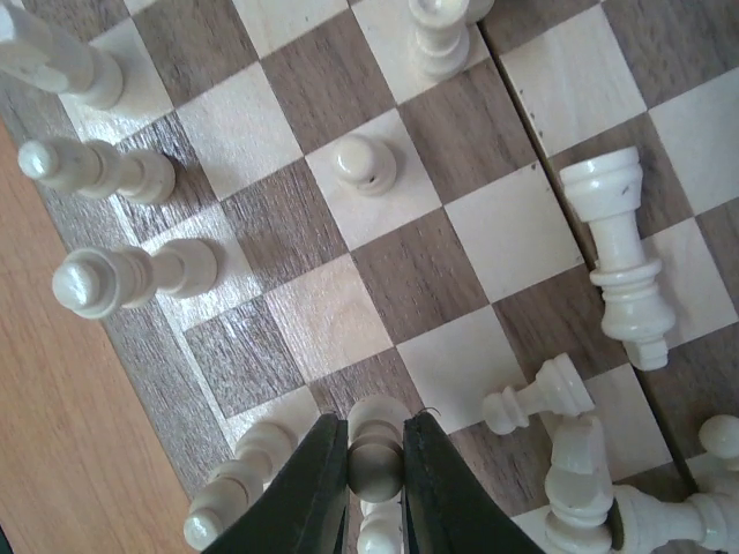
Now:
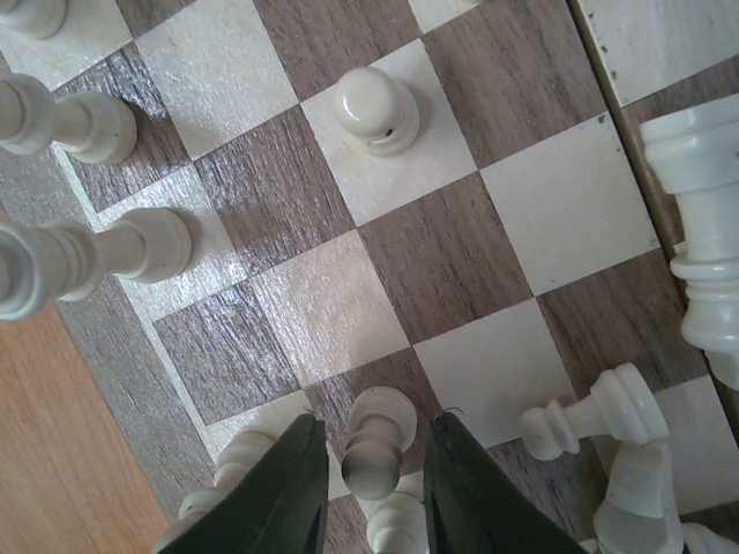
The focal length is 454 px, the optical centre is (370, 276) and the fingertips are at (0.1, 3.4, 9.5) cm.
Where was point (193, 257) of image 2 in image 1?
[218, 278]
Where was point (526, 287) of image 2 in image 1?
[484, 296]
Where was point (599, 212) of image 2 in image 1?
[536, 237]
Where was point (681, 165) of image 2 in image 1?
[588, 200]
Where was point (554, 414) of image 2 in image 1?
[508, 397]
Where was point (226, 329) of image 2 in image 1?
[244, 336]
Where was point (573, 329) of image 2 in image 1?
[521, 328]
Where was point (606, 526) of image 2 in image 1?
[553, 486]
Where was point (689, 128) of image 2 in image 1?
[589, 174]
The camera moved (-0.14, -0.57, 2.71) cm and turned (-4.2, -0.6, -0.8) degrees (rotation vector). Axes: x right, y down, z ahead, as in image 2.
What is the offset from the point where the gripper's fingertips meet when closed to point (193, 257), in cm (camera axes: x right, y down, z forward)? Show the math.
Same point in image 1: (218, 278)
Lens distortion: small
Corrected for the turn = (218, 278) rotated by (4.2, 0.6, 0.8) degrees = (223, 243)
Parallax in x = 223 - 193 = 30 px
Pixels from centre = 223 - 370 = -147 px
Depth = (focal length * move right - pixels from centre * move ahead) / parallax = (454 * (-0.14) - (-147) * 2.71) / 30 = (-63.56 - (-398.37)) / 30 = 334.81 / 30 = 11.2 cm
Right of the camera = (x - centre x) * depth / focal length = (193 - 370) * 11.2 / 454 = -4.4 cm
Down from the camera = (y - centre y) * depth / focal length = (257 - 276) * 11.2 / 454 = -0.5 cm
Offset = (right, down, depth) - fingertips = (-4.4, -0.5, 11.2) - (0.1, 3.4, 9.5) = (-4.5, -3.9, 1.7) cm
Would closing now pinch that exact spot? no
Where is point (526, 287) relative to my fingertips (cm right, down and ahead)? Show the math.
Same point in image 1: (484, 296)
Lens distortion: small
Corrected for the turn = (484, 296) rotated by (4.2, 0.6, 0.8) degrees = (489, 264)
Parallax in x = 489 - 526 = -37 px
Pixels from centre = 489 - 370 = 119 px
Depth = (focal length * move right - pixels from centre * move ahead) / parallax = (454 * (-0.14) - 119 * 2.71) / (-37) = (-63.56 - 322.49) / (-37) = -386.05 / (-37) = 10.4 cm
Right of the camera = (x - centre x) * depth / focal length = (526 - 370) * 10.4 / 454 = 3.6 cm
Down from the camera = (y - centre y) * depth / focal length = (287 - 276) * 10.4 / 454 = 0.3 cm
Offset = (right, down, depth) - fingertips = (3.6, 0.3, 10.4) - (0.1, 3.4, 9.5) = (3.5, -3.1, 0.9) cm
Would closing now pinch that exact spot? no
